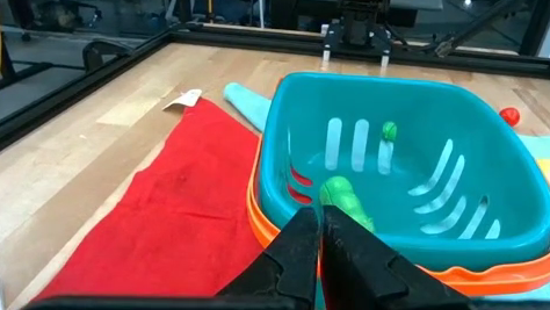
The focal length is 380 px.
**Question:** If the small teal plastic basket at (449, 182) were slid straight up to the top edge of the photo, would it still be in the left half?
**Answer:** No.

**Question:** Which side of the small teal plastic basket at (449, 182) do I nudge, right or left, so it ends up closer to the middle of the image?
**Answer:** Right.

